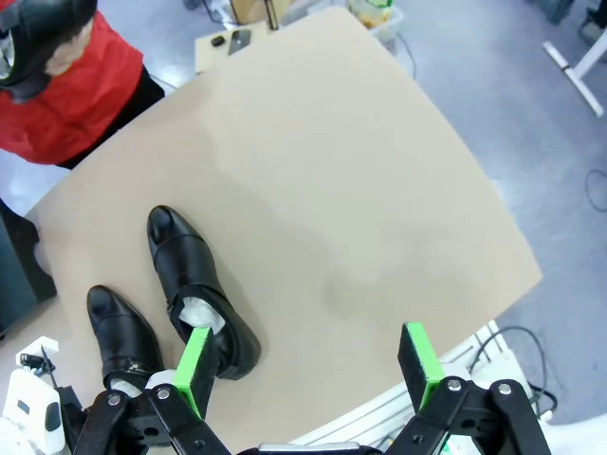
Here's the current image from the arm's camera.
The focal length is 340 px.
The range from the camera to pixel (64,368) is 494 mm.
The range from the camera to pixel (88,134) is 679 mm.
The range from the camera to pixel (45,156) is 643 mm.
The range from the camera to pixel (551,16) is 1390 mm.
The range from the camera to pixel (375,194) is 487 mm.
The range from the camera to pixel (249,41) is 1315 mm.
